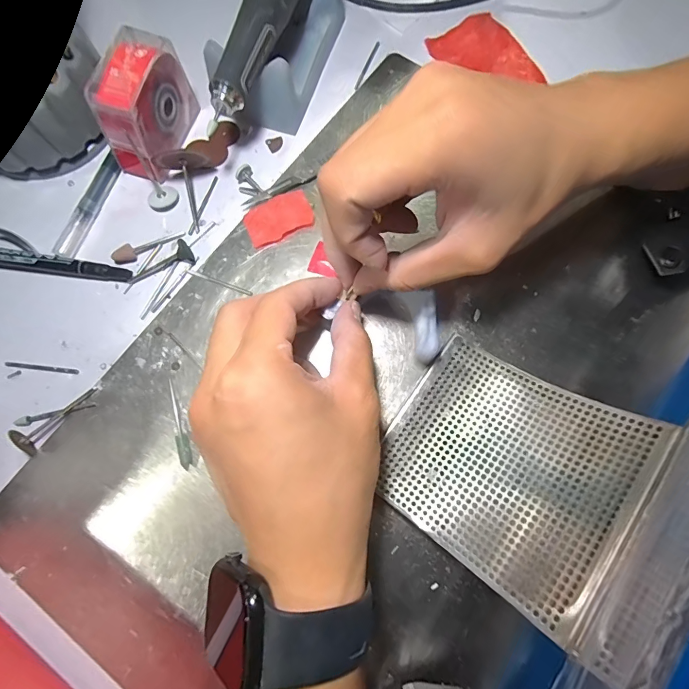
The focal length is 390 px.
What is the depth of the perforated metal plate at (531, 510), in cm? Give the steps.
Edge pixels: (388, 427), (627, 541)
Physical size ≈ 12.9 cm
Apparent size = sqrt((627 - 388)^2 + (541 - 427)^2) = 265 px
Distance = focal length * physical size / apparent size = 390 * 12.9 / 265 = 19.0 cm
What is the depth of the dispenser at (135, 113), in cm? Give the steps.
Edge pixels: (170, 41), (114, 155)
Physical size ≈ 7.7 cm
Apparent size = sqrt((170 - 114)^2 + (155 - 41)^2) = 127 px
Distance = focal length * physical size / apparent size = 390 * 7.7 / 127 = 23.6 cm
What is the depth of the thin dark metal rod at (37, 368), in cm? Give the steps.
Edge pixels: (4, 364), (79, 372)
Physical size ≈ 4.4 cm
Apparent size = sqrt((79 - 4)^2 + (372 - 364)^2) = 75 px
Distance = focal length * physical size / apparent size = 390 * 4.4 / 75 = 22.9 cm
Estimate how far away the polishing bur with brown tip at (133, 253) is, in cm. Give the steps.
Edge pixels: (111, 253), (184, 235)
Physical size ≈ 4.7 cm
Apparent size = sqrt((184 - 111)^2 + (253 - 235)^2) = 75 px
Distance = focal length * physical size / apparent size = 390 * 4.7 / 75 = 24.4 cm
